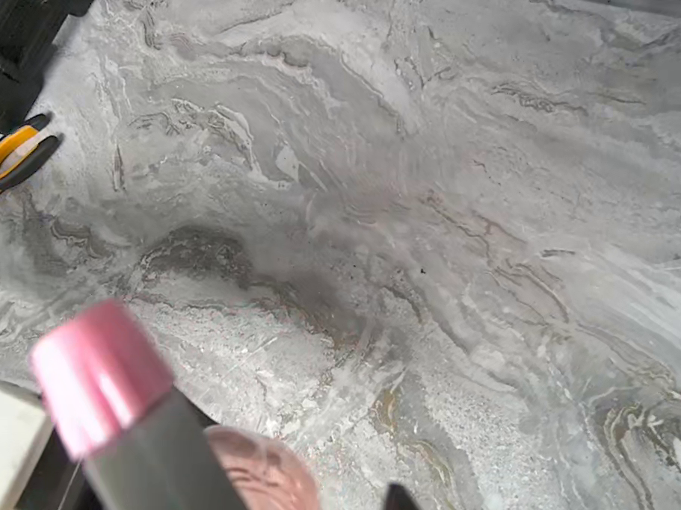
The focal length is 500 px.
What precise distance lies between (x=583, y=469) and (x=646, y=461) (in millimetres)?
39

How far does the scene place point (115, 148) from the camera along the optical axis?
0.511 metres

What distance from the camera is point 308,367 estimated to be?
1.382 ft

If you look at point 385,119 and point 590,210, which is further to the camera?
point 385,119

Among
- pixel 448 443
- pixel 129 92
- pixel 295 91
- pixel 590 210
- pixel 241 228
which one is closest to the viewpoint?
pixel 448 443

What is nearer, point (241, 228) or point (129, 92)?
point (241, 228)

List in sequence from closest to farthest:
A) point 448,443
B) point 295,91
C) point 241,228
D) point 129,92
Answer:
point 448,443 → point 241,228 → point 295,91 → point 129,92

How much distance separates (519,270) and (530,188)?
0.065 m

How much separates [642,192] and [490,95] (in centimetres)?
13.7

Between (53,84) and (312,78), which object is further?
(53,84)

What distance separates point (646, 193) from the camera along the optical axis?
1.378 feet

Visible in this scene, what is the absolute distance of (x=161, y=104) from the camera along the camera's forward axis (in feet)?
1.691

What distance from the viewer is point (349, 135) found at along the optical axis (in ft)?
1.545

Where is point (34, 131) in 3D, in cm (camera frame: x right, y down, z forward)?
(-35.2, -13.2, 52.4)

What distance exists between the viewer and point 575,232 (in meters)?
0.420

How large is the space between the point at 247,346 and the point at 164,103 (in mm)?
266

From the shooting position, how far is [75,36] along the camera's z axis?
0.562 metres

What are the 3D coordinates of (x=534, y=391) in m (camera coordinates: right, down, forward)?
(0.137, 0.092, 0.394)

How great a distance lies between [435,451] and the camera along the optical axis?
1.287 ft

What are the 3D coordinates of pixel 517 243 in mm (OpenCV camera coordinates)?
(136, -10, 424)

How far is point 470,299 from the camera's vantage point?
417mm

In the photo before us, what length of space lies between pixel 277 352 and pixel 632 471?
0.259m

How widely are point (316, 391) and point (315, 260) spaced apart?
0.341ft
